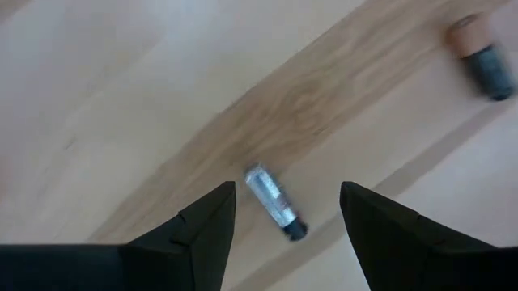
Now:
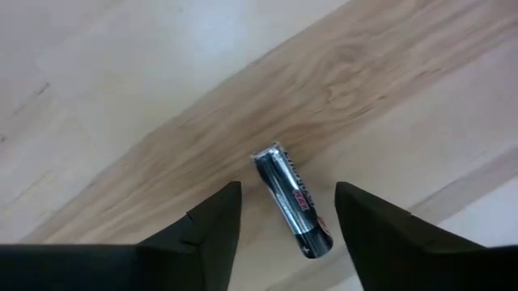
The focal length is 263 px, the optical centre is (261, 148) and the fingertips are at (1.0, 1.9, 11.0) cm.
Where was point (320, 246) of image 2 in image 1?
[299, 232]
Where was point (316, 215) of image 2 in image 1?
[293, 211]
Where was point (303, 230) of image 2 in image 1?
[285, 223]
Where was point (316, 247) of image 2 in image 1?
[296, 233]
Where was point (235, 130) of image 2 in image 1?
[226, 155]
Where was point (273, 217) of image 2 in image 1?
[262, 215]
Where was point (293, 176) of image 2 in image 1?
[274, 187]
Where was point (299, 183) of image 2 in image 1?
[279, 191]
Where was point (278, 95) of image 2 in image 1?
[256, 125]
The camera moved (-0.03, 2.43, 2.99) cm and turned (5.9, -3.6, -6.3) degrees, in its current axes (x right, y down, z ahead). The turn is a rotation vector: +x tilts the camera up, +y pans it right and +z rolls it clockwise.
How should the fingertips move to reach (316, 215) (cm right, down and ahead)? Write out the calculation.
In image 1: (293, 211)
Lens distortion: small
Corrected for the turn = (293, 211) rotated by (-5.9, 3.6, 6.3) degrees = (302, 245)
Disparity in y = 245 - 215 = 30 px
Pixels from centre = 245 - 148 = 97 px
Depth = (focal length × move down - pixels from centre × move ahead) / disparity = (263 × 2.43 - 97 × 2.99) / 30 = (639.09 - 290.03) / 30 = 349.06 / 30 = 11.6 cm
Right of the camera = (x - centre x) × depth / focal length = (316 - 261) × 11.6 / 263 = 2.4 cm
Down from the camera = (y - centre y) × depth / focal length = (215 - 148) × 11.6 / 263 = 3.0 cm
From the fingertips = (right, down, depth) - fingertips = (2.4, 3.0, 11.6) - (1.0, 1.9, 11.0) = (1.4, 1.1, 0.6) cm
Between the fingers? maybe
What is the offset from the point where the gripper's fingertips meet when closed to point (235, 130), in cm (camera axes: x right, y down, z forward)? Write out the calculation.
In image 1: (226, 155)
Lens distortion: small
Corrected for the turn = (226, 155) rotated by (-5.9, 3.6, 6.3) degrees = (240, 179)
Disparity in y = 179 - 130 = 49 px
Pixels from centre = 179 - 148 = 31 px
Depth = (focal length × move down - pixels from centre × move ahead) / disparity = (263 × 2.43 - 31 × 2.99) / 49 = (639.09 - 92.69) / 49 = 546.4 / 49 = 11.2 cm
Right of the camera = (x - centre x) × depth / focal length = (235 - 261) × 11.2 / 263 = -1.1 cm
Down from the camera = (y - centre y) × depth / focal length = (130 - 148) × 11.2 / 263 = -0.8 cm
From the fingertips = (right, down, depth) - fingertips = (-1.1, -0.8, 11.2) - (1.0, 1.9, 11.0) = (-2.1, -2.7, 0.2) cm
Between the fingers? no
